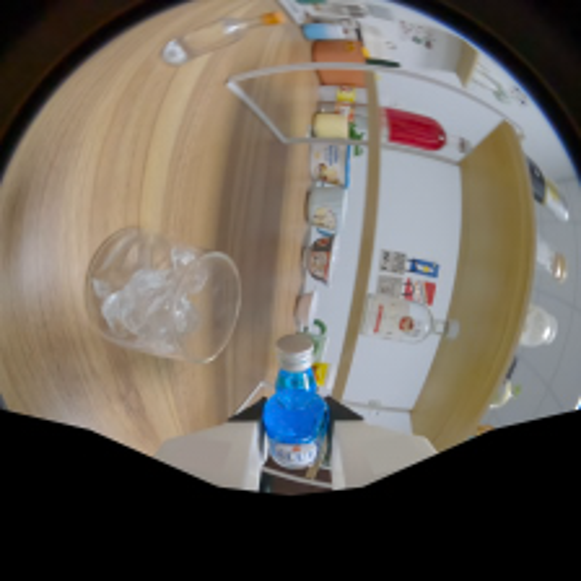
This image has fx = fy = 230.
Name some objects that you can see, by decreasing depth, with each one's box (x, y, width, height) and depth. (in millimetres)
white cup: [296, 290, 23, 42], 617 mm
white cup: [309, 187, 39, 49], 527 mm
clear glass bottle: [361, 293, 98, 49], 175 mm
red bottle: [384, 109, 62, 41], 139 mm
wooden shelf: [332, 73, 49, 326], 134 mm
clear glass with ice: [86, 228, 155, 135], 99 mm

